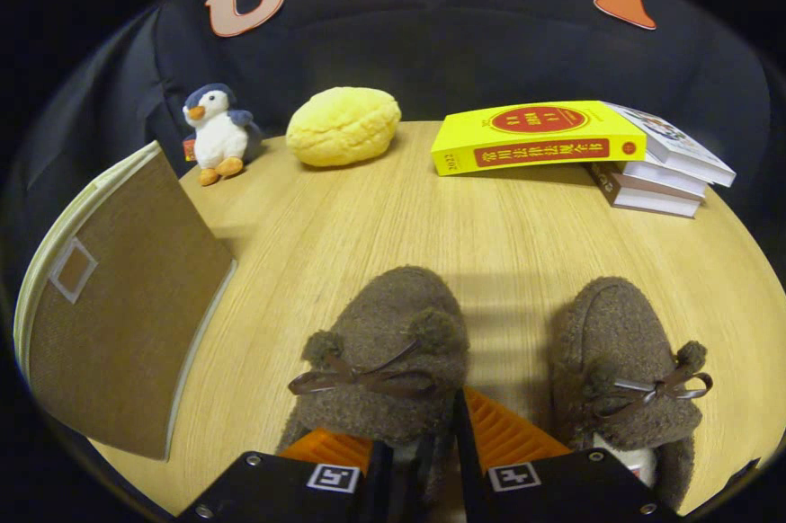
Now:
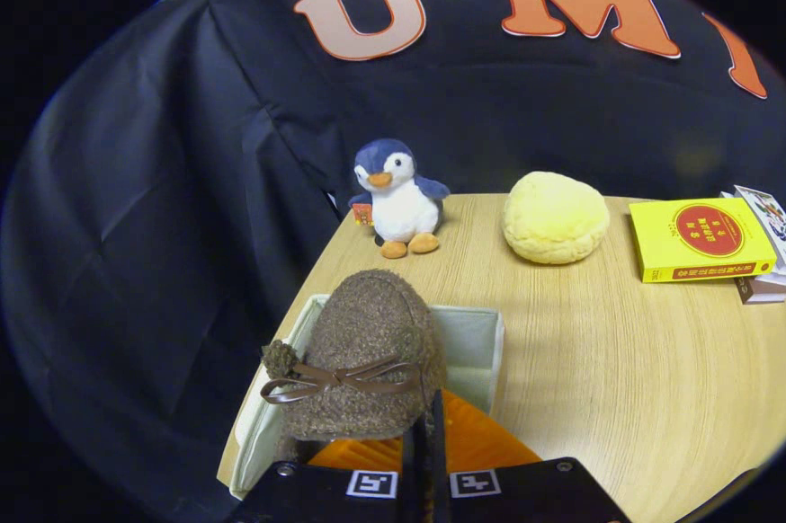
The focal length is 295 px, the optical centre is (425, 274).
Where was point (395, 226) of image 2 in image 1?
[205, 152]
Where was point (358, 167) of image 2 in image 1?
[184, 107]
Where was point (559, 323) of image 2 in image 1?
[313, 216]
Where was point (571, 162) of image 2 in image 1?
[397, 90]
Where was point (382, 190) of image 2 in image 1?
[198, 122]
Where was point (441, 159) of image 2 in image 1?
[285, 109]
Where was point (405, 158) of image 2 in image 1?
[219, 94]
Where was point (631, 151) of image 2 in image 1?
[467, 76]
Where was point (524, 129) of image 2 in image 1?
[354, 69]
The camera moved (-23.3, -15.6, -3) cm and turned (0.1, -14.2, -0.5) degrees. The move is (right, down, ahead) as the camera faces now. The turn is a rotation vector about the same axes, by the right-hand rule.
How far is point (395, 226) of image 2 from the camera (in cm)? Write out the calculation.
Match in image 1: (205, 152)
Lens distortion: too large to triangulate
Estimated depth: about 49.1 cm
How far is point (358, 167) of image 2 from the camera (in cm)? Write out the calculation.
Match in image 1: (184, 107)
Lens distortion: too large to triangulate
Estimated depth: about 43.0 cm
